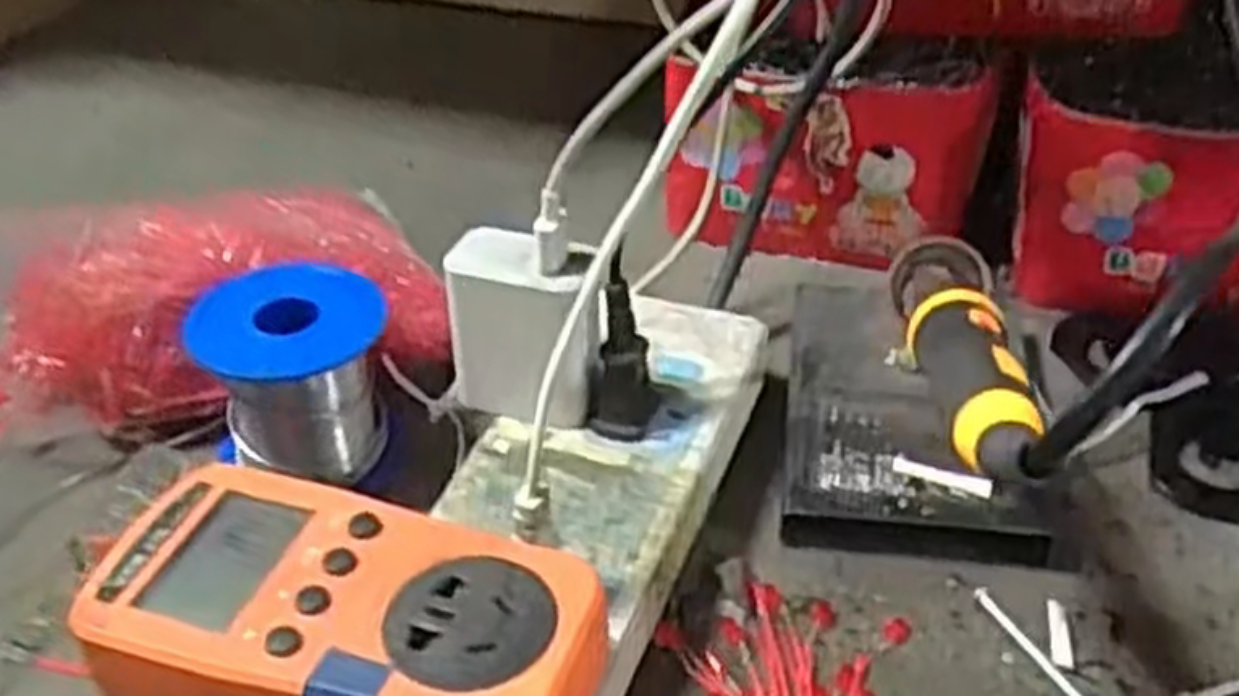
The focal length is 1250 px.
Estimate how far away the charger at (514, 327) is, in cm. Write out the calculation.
Opposite edges: (523, 233), (524, 422)
Physical span: about 6.2 cm
Apparent span = sqrt((524 - 523)^2 + (422 - 233)^2) = 189 px
Depth = focal length * physical span / apparent span = 1250 * 6.2 / 189 = 41.0 cm
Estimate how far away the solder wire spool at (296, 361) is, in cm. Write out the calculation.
Opposite edges: (298, 261), (298, 477)
Physical span: about 7.6 cm
Apparent span = 477 - 261 = 216 px
Depth = focal length * physical span / apparent span = 1250 * 7.6 / 216 = 44.0 cm
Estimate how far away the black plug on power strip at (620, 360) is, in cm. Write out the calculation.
Opposite edges: (622, 278), (600, 434)
Physical span: about 5.1 cm
Apparent span = sqrt((622 - 600)^2 + (434 - 278)^2) = 158 px
Depth = focal length * physical span / apparent span = 1250 * 5.1 / 158 = 40.3 cm
